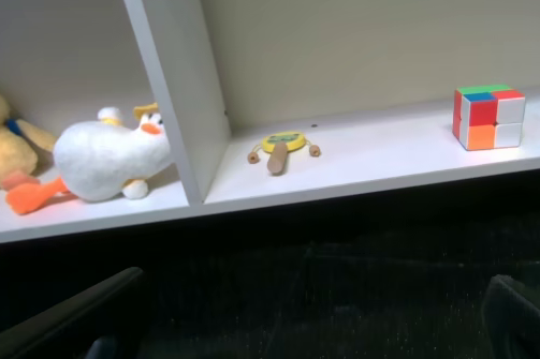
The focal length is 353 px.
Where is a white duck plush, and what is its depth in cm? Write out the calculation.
Position in the image: (111, 158)
Edge pixels: (81, 123), (92, 201)
Size in pixels = √((92 − 81)² + (201 − 123)²) = 79 px
Actual size ≈ 7.1 cm
Depth = focal length × actual size ÷ size in pixels = 353 × 7.1 ÷ 79 = 31.7 cm
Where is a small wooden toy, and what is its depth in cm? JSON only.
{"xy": [283, 148], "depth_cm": 37.3}
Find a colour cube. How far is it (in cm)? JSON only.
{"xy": [488, 117], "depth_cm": 32.4}
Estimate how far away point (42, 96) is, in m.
0.39
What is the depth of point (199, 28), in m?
0.35
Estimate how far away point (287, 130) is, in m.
0.43
